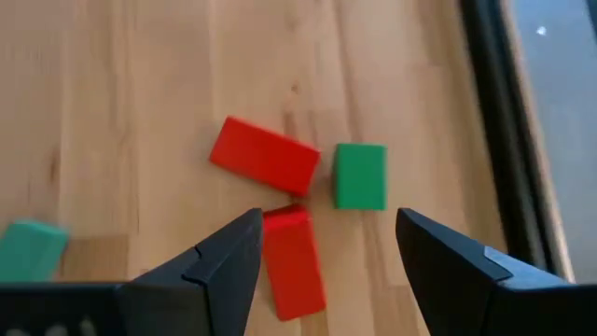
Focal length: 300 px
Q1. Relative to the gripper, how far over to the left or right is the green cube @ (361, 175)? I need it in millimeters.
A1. 23 to the right

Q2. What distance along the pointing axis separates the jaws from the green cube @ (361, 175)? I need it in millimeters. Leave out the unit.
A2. 67

